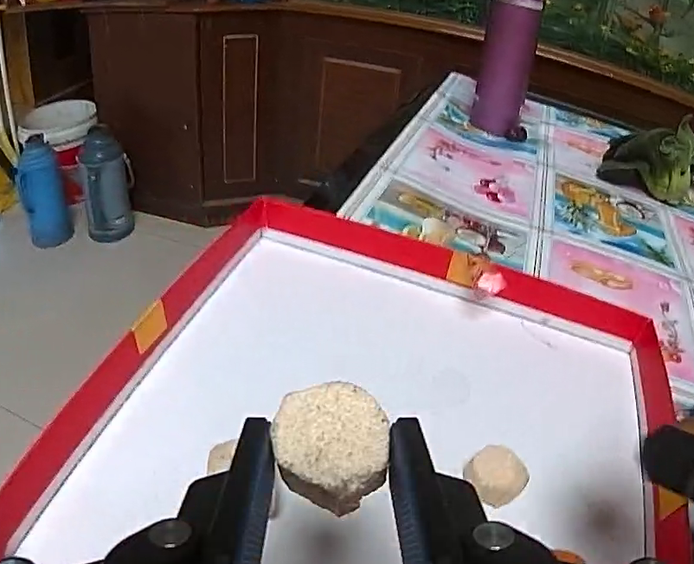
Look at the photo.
Point to a red-rimmed white tray.
[178, 308]

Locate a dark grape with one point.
Not in view.

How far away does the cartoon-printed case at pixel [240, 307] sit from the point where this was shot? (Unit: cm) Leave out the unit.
Not found.

How far back from the lens is the spot at [471, 83]? (Unit: cm) Leave out the unit.
73.1

Where along the depth axis is the spot at [687, 247], counting from the camera? (Unit: cm) Leave out the unit.
44.3

